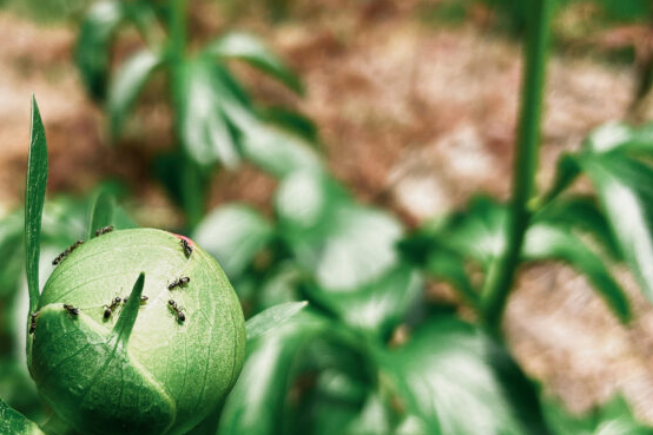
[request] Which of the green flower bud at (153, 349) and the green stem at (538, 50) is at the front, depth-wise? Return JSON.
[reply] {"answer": "green flower bud"}
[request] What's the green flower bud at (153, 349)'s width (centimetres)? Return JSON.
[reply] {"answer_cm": 3.3}
